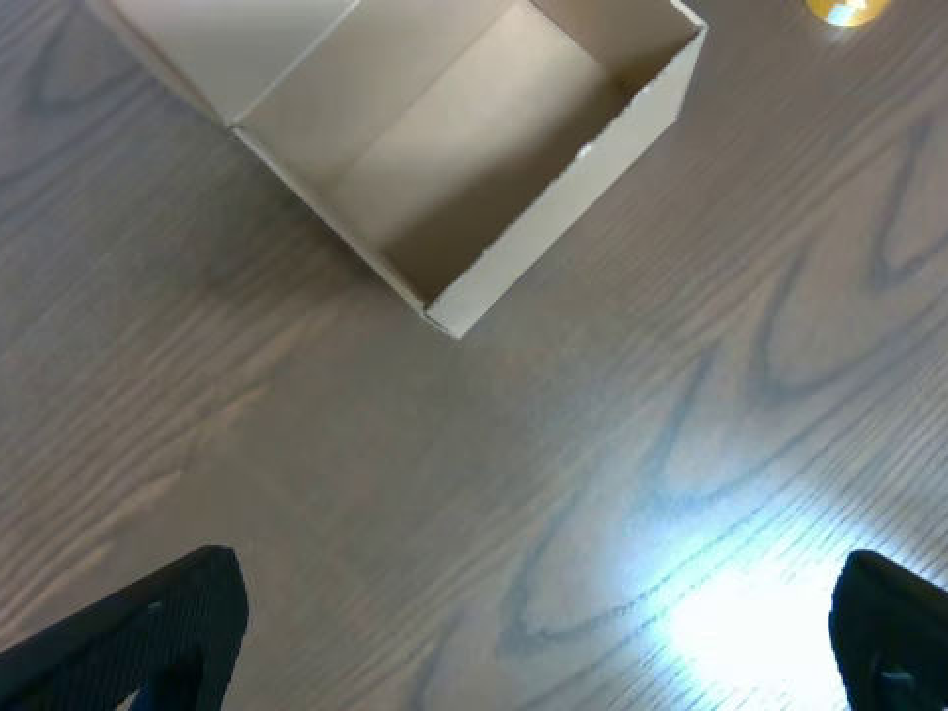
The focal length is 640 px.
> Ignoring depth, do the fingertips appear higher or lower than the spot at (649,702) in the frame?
The fingertips are higher in the frame.
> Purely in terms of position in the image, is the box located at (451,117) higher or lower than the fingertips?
In the image, the box located at (451,117) appears higher than the fingertips.
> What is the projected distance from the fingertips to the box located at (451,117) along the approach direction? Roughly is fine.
The approach depth from the fingertips to the box located at (451,117) is about 0.36 metres.
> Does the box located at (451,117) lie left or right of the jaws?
The box located at (451,117) is positioned to the gripper's left.
